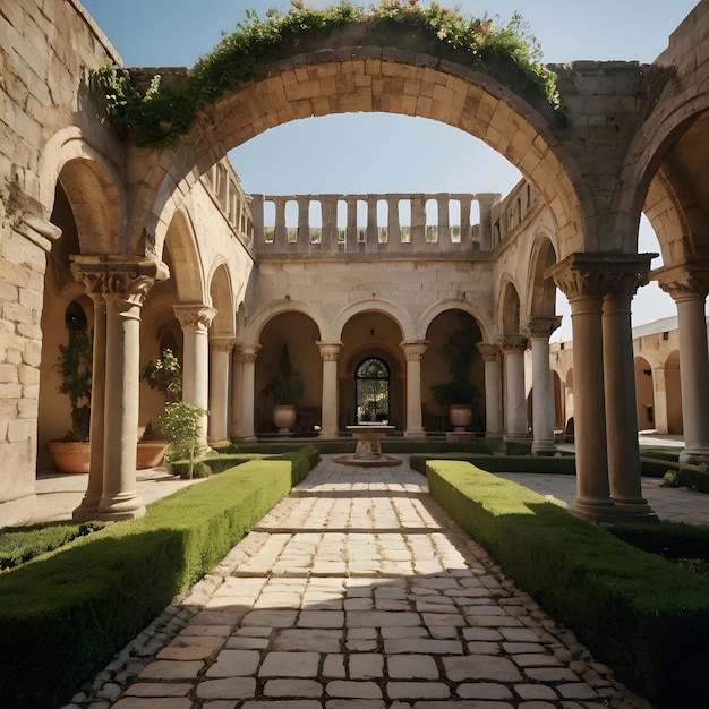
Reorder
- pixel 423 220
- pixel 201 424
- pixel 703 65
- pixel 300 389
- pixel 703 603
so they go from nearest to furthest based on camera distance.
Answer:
pixel 703 603
pixel 703 65
pixel 201 424
pixel 423 220
pixel 300 389

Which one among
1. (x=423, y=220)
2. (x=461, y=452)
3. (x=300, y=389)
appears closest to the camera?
(x=461, y=452)

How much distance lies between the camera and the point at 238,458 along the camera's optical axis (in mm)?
11766

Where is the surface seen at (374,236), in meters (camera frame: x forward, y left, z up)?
(19.16, -0.67, 3.99)

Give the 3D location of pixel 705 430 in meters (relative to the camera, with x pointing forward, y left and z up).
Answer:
(9.89, -6.11, -1.33)

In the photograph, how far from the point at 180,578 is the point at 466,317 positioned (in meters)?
18.9

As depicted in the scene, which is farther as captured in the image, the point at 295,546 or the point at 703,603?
the point at 295,546

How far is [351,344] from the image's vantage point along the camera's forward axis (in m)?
24.1

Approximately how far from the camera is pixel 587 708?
2773mm

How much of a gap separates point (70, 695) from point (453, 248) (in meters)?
17.8

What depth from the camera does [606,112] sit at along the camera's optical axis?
6664 millimetres

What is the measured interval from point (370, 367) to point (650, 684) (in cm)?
2354

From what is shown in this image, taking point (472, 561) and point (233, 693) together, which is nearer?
point (233, 693)

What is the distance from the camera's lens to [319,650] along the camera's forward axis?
11.2 feet

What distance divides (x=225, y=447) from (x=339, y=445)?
4044 mm

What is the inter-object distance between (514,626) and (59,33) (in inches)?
256

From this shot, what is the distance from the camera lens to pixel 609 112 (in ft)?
21.9

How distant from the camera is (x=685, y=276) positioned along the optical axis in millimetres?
10156

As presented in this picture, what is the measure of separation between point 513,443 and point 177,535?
11.9 meters

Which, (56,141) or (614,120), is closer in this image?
(56,141)

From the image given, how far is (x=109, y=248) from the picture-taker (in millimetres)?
6438

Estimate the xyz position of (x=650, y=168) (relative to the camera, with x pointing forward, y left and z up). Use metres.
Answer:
(6.43, -3.35, 2.11)

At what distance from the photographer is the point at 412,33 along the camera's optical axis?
21.7 feet
